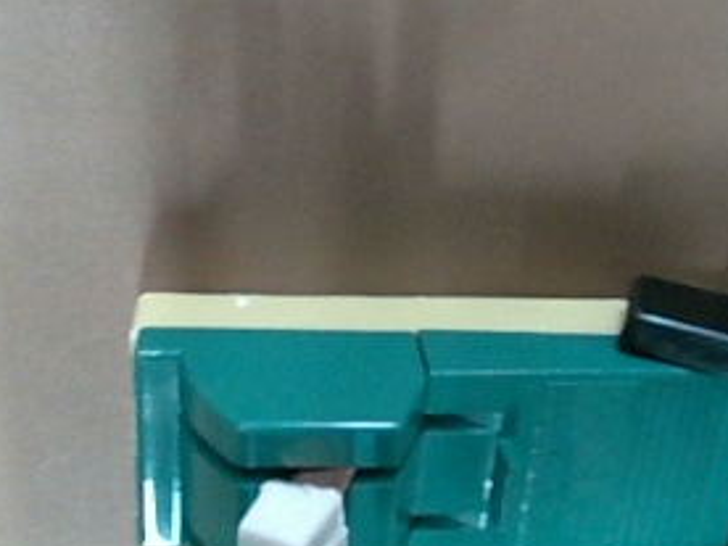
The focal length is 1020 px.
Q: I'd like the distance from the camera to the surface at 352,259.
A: about 0.201 m
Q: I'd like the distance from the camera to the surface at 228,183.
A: about 0.192 m
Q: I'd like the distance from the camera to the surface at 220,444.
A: about 0.166 m
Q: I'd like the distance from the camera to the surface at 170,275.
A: about 0.198 m
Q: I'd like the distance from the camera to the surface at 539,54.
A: about 0.188 m
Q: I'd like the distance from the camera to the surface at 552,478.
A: about 0.191 m
